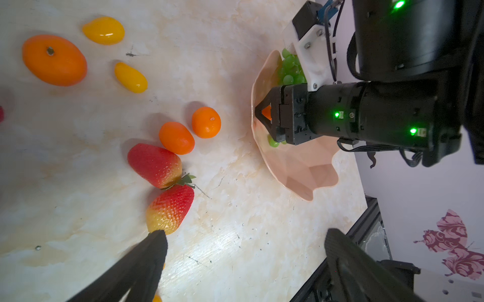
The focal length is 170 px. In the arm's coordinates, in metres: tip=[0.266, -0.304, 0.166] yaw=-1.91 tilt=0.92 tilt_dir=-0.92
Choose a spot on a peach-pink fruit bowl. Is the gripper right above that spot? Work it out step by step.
Peach-pink fruit bowl: pixel (301, 170)
Where the gripper would land: (180, 216)
Offset right in the picture ~ 0.229 m
Offset up in the picture ~ 0.063 m
Picture right, in the arm's axes = (cos(yaw), sin(yaw)) = (cos(-1.91), sin(-1.91)) = (-0.333, -0.943)
Picture up, in the arm's axes = (-sin(yaw), cos(yaw)) = (0.943, -0.333)
Move = offset right * picture right + offset up * picture up = 0.229 * (-0.333, -0.943) + 0.063 * (0.943, -0.333) = (-0.017, -0.237) m
Goal = tip + move = (0.266, -0.304) + (-0.017, -0.237) = (0.249, -0.541) m
Length of the move = sqrt((-0.017)**2 + (-0.237)**2) = 0.238 m
Lined up (within 0.02 m)? 0.238 >= 0.02, so no
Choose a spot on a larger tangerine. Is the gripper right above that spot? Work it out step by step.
Larger tangerine: pixel (54, 59)
Where the gripper would land: (180, 216)
Offset right in the picture ~ -0.123 m
Offset up in the picture ~ 0.133 m
Picture right, in the arm's axes = (cos(yaw), sin(yaw)) = (cos(-1.91), sin(-1.91)) = (-0.333, -0.943)
Picture up, in the arm's axes = (-sin(yaw), cos(yaw)) = (0.943, -0.333)
Move = offset right * picture right + offset up * picture up = -0.123 * (-0.333, -0.943) + 0.133 * (0.943, -0.333) = (0.166, 0.072) m
Goal = tip + move = (0.266, -0.304) + (0.166, 0.072) = (0.432, -0.232) m
Length of the move = sqrt(0.166**2 + 0.072**2) = 0.181 m
Lined up (within 0.02 m)? 0.181 >= 0.02, so no
